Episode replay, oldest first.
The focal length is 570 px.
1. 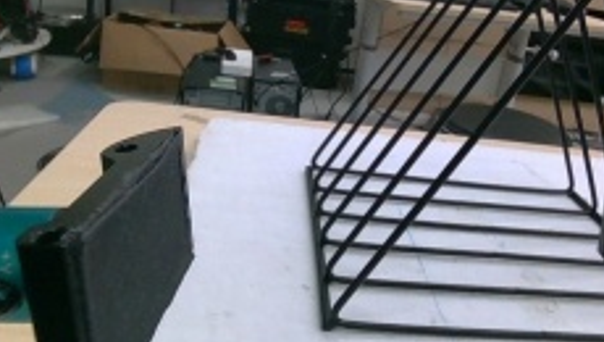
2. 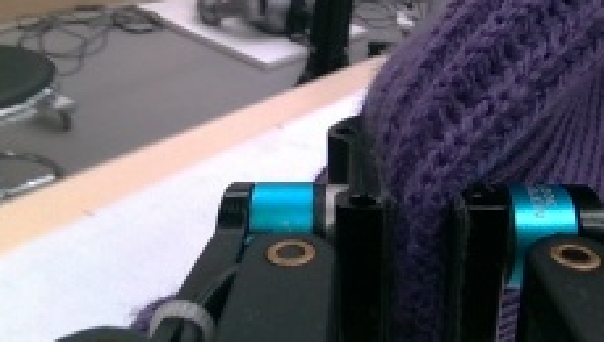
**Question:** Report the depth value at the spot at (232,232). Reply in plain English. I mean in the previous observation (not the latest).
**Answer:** The distance from the camera to the spot at (232,232) comes out to 31 cm.

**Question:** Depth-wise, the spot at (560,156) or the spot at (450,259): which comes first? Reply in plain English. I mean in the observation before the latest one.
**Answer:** For the spot at (560,156) versus the spot at (450,259), closer to the camera is the spot at (450,259).

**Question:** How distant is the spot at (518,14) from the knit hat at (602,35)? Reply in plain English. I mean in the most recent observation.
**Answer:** From the knit hat at (602,35) to the spot at (518,14) it is 1 cm.

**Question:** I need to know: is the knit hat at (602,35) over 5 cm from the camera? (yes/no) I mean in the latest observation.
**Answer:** Yes

